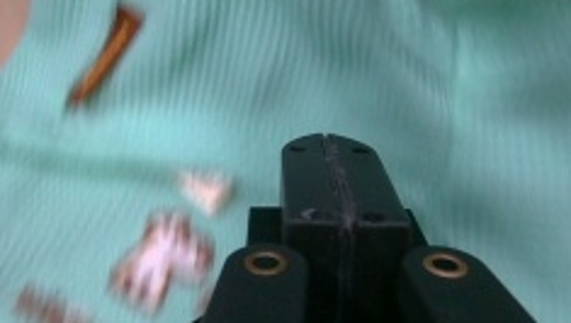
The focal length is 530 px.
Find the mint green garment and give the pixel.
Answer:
(341,30)

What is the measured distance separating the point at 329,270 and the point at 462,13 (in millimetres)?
111

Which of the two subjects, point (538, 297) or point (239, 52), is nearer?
point (538, 297)

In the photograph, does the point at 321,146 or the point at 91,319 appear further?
the point at 91,319

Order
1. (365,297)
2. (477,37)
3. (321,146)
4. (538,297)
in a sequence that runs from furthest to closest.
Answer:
(477,37)
(538,297)
(321,146)
(365,297)

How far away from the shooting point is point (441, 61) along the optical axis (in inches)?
5.86

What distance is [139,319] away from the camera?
0.129 meters

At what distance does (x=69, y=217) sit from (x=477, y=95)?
0.116m

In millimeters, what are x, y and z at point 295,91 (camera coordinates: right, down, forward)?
(3, -20, 148)

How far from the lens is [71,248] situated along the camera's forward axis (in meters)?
0.137

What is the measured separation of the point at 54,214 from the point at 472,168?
10.9 cm

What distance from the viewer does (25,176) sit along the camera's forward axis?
0.147m

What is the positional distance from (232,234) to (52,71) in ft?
0.264

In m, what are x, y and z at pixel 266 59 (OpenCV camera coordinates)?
(-0.006, -0.029, 0.150)

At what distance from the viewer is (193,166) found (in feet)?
0.481

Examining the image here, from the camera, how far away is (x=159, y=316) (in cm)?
12.9

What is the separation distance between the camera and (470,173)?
129 mm

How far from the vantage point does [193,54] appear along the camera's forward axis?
0.157 m
